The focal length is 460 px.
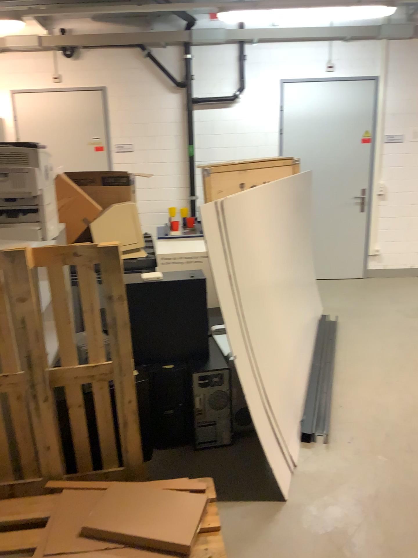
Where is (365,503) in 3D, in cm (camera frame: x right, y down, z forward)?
(71, 103, 207)

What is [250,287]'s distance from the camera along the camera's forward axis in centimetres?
243

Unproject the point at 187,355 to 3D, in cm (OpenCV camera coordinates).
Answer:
(-11, 45, 251)

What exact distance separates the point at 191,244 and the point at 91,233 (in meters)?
0.77

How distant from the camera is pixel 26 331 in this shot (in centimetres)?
196

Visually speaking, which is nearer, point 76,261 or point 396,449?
point 76,261

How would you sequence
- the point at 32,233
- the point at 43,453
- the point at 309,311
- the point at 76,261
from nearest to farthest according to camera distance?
the point at 76,261 < the point at 43,453 < the point at 32,233 < the point at 309,311

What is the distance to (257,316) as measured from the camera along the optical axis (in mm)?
2480

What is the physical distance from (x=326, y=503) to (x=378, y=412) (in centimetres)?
90

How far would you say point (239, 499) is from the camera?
2.12 meters

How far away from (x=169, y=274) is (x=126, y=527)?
4.03 feet

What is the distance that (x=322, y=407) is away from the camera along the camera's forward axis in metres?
2.84

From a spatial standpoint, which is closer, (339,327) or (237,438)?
(237,438)

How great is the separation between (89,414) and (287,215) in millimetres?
2125

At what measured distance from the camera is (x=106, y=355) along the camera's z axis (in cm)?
220

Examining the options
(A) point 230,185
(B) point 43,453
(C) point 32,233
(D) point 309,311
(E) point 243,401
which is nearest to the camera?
(B) point 43,453

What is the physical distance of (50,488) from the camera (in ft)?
6.66

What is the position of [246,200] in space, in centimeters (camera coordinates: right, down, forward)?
(21, -39, 250)

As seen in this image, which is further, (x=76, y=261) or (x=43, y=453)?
(x=43, y=453)

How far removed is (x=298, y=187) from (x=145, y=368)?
2.29m

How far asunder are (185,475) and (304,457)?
627 millimetres

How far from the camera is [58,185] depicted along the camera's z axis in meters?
3.30

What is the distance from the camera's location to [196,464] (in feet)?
7.79
